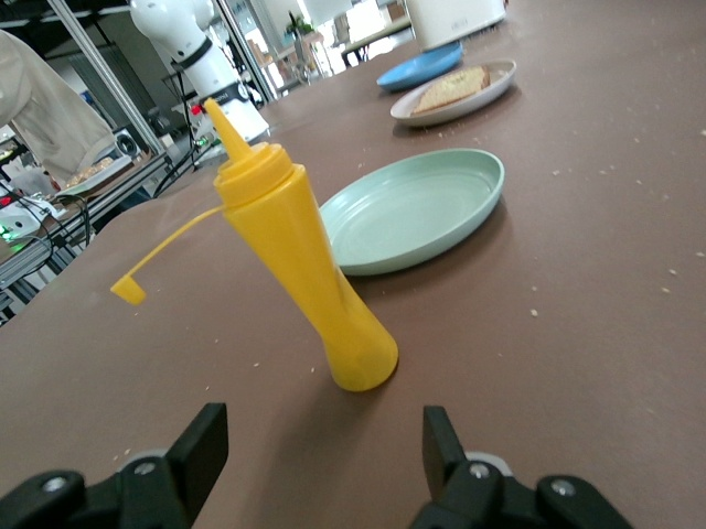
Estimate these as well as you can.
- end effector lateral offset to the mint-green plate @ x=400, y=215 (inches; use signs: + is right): 2.3
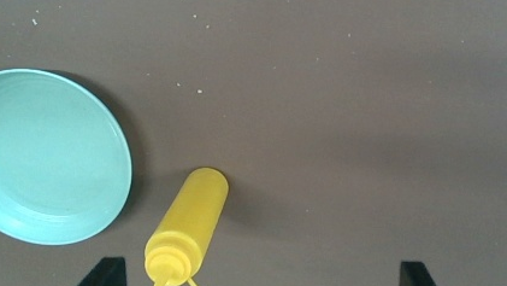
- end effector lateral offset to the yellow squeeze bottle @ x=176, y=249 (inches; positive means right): -3.3
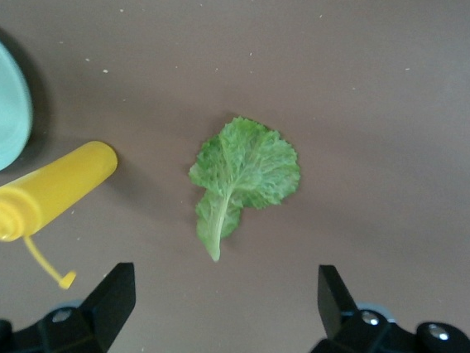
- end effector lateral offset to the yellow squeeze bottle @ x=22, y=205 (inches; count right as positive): -6.9
